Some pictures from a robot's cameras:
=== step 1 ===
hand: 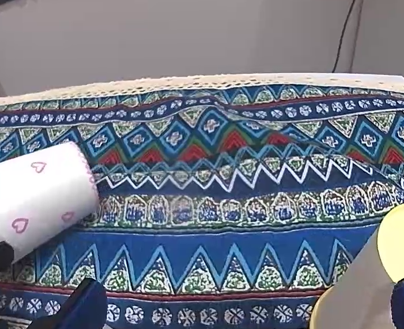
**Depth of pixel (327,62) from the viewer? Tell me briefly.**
The camera sees pixel (327,62) at a depth of 1.067m.

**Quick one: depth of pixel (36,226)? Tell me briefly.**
In this image, the depth of pixel (36,226) is roughly 0.200m.

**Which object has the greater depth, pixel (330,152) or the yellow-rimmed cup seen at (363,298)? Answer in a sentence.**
Of the pair pixel (330,152) and the yellow-rimmed cup seen at (363,298), the one farther out is pixel (330,152).

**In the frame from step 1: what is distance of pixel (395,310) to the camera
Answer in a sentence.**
Judging by eye, pixel (395,310) is 0.095m from the camera.

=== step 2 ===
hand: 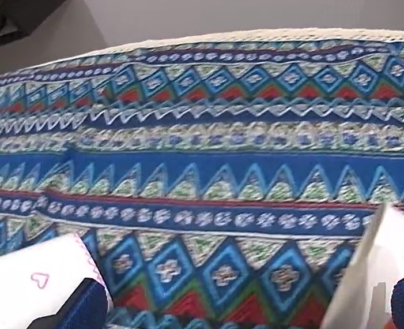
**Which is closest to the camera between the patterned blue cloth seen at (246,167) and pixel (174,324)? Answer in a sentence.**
Comparing how far the patterned blue cloth seen at (246,167) and pixel (174,324) are from the camera, the nearer is pixel (174,324).

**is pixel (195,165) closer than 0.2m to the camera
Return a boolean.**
false

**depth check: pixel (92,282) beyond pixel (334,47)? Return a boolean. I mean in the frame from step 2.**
false

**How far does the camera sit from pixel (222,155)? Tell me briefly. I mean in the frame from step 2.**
From the lens, pixel (222,155) is about 0.283m away.

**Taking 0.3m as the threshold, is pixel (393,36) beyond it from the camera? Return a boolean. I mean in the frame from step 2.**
true

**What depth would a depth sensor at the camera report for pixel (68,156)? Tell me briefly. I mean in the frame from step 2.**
The z-distance from the camera to pixel (68,156) is 0.318m.

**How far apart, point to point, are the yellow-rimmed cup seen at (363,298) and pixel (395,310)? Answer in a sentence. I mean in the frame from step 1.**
The distance of the yellow-rimmed cup seen at (363,298) from pixel (395,310) is about 0.028m.

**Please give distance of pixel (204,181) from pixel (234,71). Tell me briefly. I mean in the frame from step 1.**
The 3D distance between pixel (204,181) and pixel (234,71) comes to 0.883m.

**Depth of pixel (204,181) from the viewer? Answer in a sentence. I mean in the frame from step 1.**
Judging by eye, pixel (204,181) is 0.276m from the camera.

